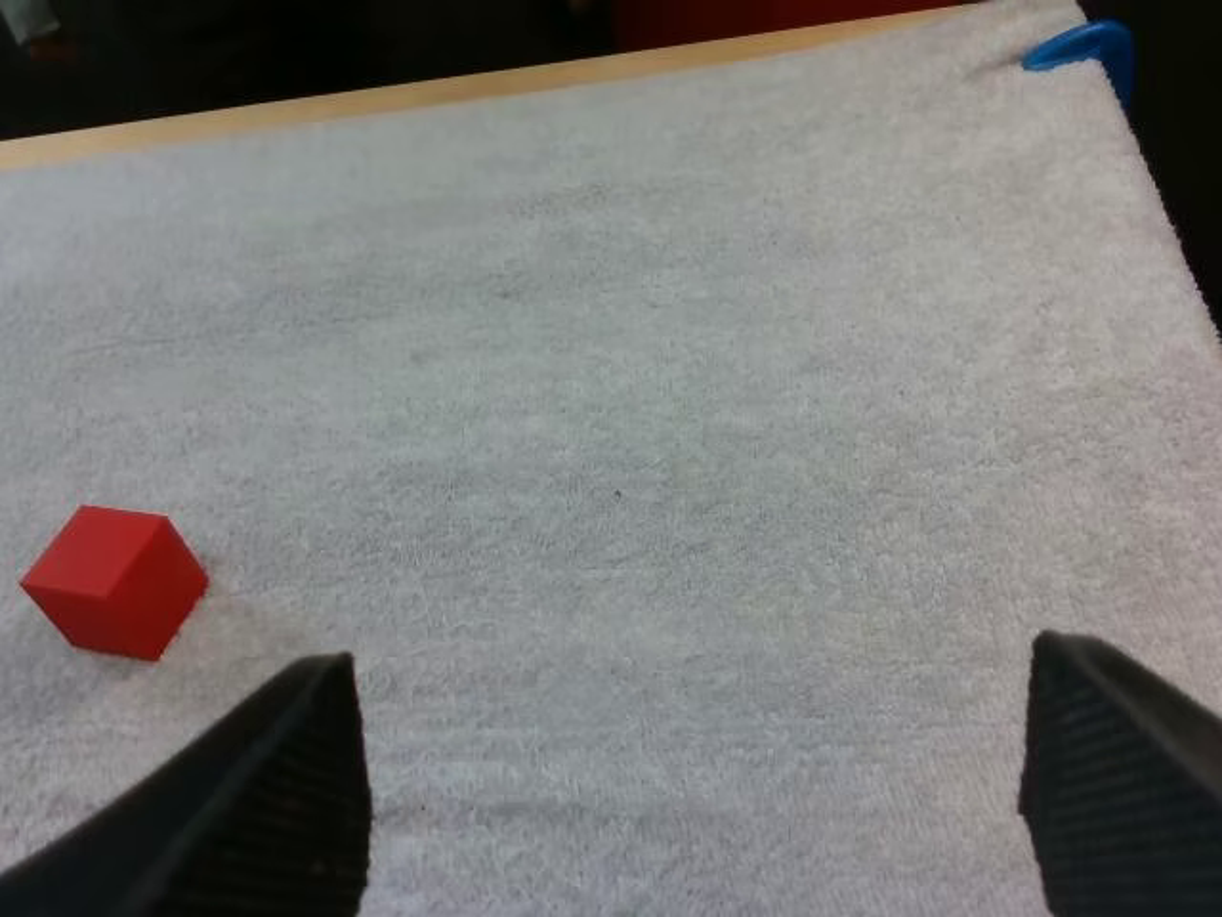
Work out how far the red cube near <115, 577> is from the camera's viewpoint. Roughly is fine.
Roughly 42 centimetres.

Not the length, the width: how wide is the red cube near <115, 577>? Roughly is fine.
About 6 centimetres.

